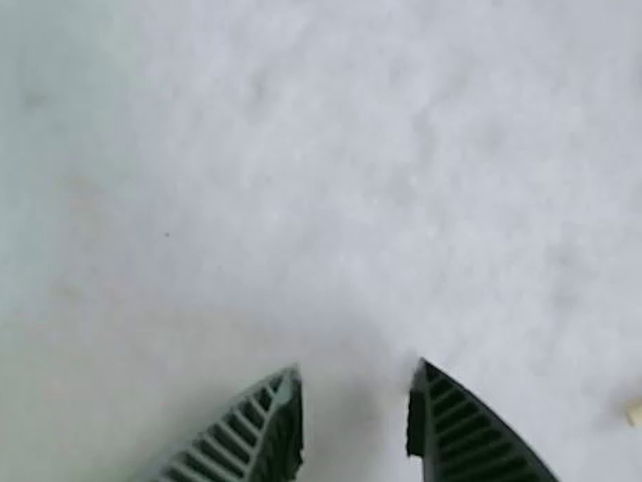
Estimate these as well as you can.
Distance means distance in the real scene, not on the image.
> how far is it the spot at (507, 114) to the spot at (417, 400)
71 millimetres
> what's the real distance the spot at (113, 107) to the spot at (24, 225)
35 millimetres
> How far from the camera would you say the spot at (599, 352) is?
132 millimetres
